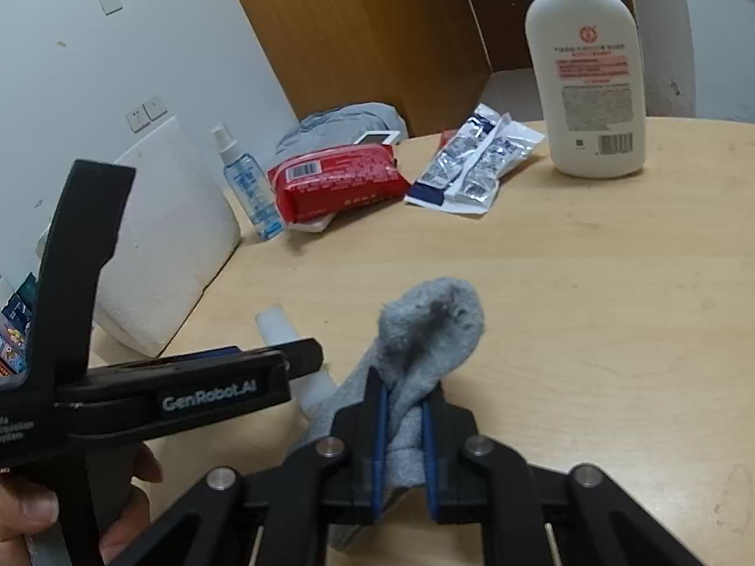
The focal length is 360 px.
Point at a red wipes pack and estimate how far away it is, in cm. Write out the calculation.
Pixel: (338, 178)
Edges: (275, 195), (395, 164)
Size in pixels = sqrt((395 - 275)^2 + (195 - 164)^2) = 124 px
Physical size ≈ 10.6 cm
Depth = focal length * physical size / size in pixels = 360 * 10.6 / 124 = 30.8 cm
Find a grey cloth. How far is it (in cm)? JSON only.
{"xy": [429, 331], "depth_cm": 10.8}
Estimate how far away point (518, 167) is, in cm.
28.4
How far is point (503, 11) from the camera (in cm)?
274.7
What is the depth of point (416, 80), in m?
1.613
